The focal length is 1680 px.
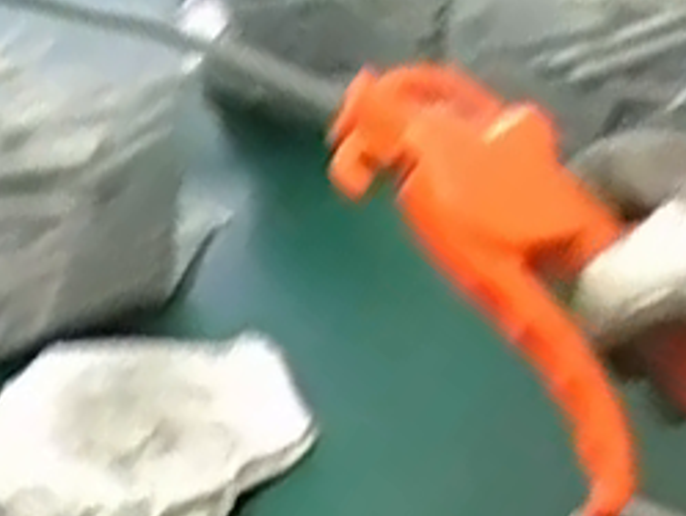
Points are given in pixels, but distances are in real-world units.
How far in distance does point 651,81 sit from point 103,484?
277 mm

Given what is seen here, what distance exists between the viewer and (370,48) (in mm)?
753

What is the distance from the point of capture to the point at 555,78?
2.183ft

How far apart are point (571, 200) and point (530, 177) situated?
1.3 cm

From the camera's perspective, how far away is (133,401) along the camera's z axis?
23.70 inches

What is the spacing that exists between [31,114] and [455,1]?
0.703 ft

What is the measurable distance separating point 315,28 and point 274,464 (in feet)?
0.842

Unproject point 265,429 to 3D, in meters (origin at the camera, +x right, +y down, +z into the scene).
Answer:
(-0.027, 0.059, 0.580)

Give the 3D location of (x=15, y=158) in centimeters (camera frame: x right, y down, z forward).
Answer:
(-11.7, -3.5, 59.7)

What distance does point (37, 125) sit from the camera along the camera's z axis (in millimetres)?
605

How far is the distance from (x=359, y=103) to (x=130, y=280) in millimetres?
220

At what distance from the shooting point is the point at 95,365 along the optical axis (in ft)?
2.044

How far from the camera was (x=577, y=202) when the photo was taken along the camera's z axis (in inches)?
17.88

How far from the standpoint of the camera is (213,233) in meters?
0.718

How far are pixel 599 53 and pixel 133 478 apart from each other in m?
0.256

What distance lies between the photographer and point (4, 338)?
62.9 cm

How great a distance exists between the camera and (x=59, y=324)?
632 millimetres

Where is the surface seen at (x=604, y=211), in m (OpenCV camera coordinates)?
(0.071, -0.013, 0.458)
